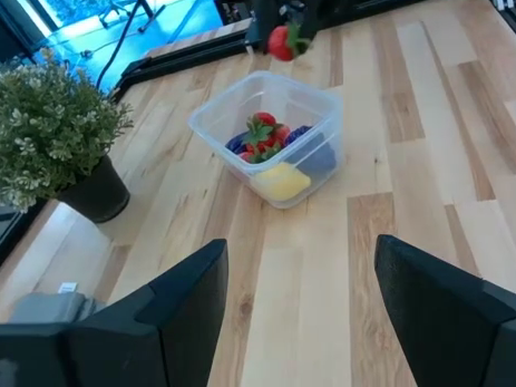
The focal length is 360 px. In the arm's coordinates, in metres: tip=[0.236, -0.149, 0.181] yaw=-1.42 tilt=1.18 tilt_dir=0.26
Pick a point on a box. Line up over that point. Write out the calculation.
Box: at (283, 179)
Where the gripper would land: below the picture
Offset right in the picture: about -0.035 m
Offset up in the picture: about 0.206 m
Picture right, in the arm's axes = (cos(yaw), sin(yaw)) = (cos(-1.42), sin(-1.42)) = (0.150, -0.989)
Picture up, in the arm's axes = (-sin(yaw), cos(yaw)) = (0.989, 0.150)
Move = offset right * picture right + offset up * picture up = -0.035 * (0.150, -0.989) + 0.206 * (0.989, 0.150) = (0.198, 0.066) m
New position = tip + move = (0.236, -0.149) + (0.198, 0.066) = (0.434, -0.083) m
Length of the move = sqrt(0.198^2 + 0.066^2) = 0.209 m
Lined up already (within 0.02 m)? 0.209 >= 0.02, so no
